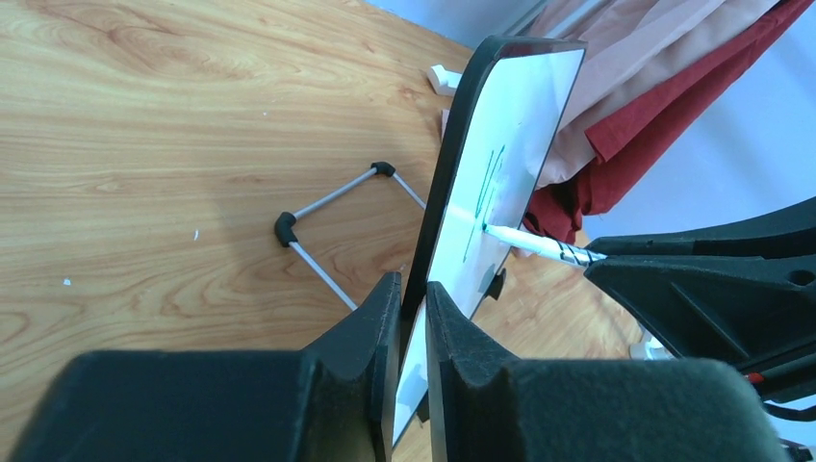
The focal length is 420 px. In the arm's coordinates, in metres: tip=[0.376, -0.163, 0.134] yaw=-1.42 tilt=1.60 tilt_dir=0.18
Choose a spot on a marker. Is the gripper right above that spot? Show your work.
Marker: pixel (548, 247)
Going straight down, the gripper lands at: (413, 287)
Gap right in the picture ≈ 0.070 m
Gap up in the picture ≈ 0.047 m
Picture right, in the arm's axes = (cos(yaw), sin(yaw)) = (cos(-1.42), sin(-1.42)) = (0.150, -0.989)
Picture up, in the arm's axes = (-sin(yaw), cos(yaw)) = (0.989, 0.150)
Move = gap right × picture right + gap up × picture up = 0.070 × (0.150, -0.989) + 0.047 × (0.989, 0.150) = (0.057, -0.062) m
Target = tip + move = (0.376, -0.163) + (0.057, -0.062) = (0.433, -0.225) m
Length of the move = √(0.057² + (-0.062)²) = 0.084 m
Lined up (within 0.02 m)? 0.084 ≥ 0.02, so no
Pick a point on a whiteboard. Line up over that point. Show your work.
Whiteboard: pixel (514, 90)
Going straight down, the gripper lands at: (413, 287)
Gap right in the picture ≈ -0.008 m (as if seen from straight overhead; perspective puts the point's pixel right of the landing spot)
Gap up in the picture ≈ 0.046 m
Picture right, in the arm's axes = (cos(yaw), sin(yaw)) = (cos(-1.42), sin(-1.42)) = (0.150, -0.989)
Picture up, in the arm's axes = (-sin(yaw), cos(yaw)) = (0.989, 0.150)
Move = gap right × picture right + gap up × picture up = -0.008 × (0.150, -0.989) + 0.046 × (0.989, 0.150) = (0.044, 0.015) m
Target = tip + move = (0.376, -0.163) + (0.044, 0.015) = (0.420, -0.148) m
Length of the move = √(0.044² + 0.015²) = 0.046 m
Lined up to begin with (within 0.02 m)? 0.046 ≥ 0.02, so no
